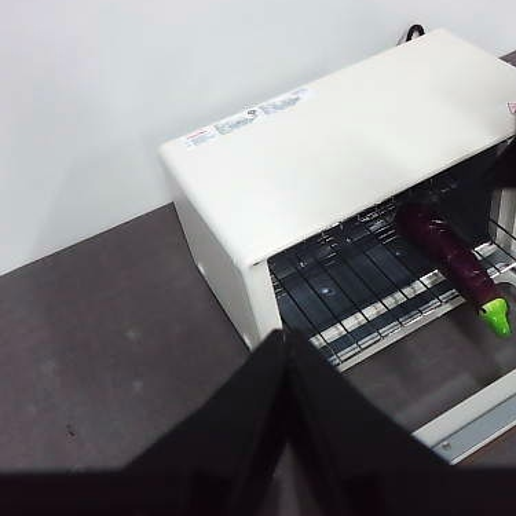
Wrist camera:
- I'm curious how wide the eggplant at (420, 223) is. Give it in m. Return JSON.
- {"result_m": 0.033}
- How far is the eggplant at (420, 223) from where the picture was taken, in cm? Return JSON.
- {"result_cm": 64.3}
